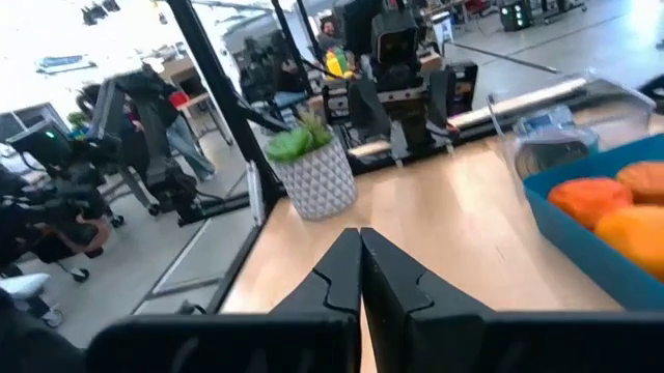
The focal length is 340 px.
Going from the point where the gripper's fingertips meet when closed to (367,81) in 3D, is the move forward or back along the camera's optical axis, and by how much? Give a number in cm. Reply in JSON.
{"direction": "forward", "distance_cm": 29.1}

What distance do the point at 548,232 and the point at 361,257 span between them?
0.379 m

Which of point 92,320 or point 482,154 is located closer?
point 482,154

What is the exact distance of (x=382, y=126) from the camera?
0.407 meters

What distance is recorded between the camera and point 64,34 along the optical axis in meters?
4.381

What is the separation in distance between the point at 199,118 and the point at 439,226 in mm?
5205

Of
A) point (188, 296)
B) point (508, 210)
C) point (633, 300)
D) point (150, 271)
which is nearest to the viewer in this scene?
point (633, 300)

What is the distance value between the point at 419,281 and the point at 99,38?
5921 mm

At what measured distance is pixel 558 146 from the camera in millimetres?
419

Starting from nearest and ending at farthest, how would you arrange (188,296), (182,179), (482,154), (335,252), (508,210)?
(335,252)
(508,210)
(482,154)
(182,179)
(188,296)

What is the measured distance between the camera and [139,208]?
181.44 inches

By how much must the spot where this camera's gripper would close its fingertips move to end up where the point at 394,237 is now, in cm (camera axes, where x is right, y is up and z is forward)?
(8.5, -6.1, 39.3)

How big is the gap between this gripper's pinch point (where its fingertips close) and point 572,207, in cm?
32.6

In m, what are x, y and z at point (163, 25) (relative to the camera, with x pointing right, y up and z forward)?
(-2.472, 2.354, 4.945)

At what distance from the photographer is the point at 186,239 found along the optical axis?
3.031m

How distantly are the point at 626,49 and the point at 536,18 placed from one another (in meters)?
2.679

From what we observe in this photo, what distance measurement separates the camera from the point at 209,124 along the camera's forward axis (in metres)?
5.184

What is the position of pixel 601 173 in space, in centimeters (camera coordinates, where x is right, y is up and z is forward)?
(31.3, 1.2, 38.6)

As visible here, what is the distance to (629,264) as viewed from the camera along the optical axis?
0.824ft

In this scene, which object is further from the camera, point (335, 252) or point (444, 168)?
point (444, 168)

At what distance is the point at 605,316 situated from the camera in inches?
1.39

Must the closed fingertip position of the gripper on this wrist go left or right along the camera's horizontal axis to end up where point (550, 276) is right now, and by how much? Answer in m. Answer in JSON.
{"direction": "right", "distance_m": 0.215}

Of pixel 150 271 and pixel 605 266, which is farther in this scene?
pixel 150 271

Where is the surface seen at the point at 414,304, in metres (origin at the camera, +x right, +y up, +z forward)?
(0.015, -0.022, 0.061)

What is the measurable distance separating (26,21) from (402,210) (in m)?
5.629

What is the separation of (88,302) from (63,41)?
12.082 feet

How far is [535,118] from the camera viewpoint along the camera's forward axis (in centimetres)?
52.0
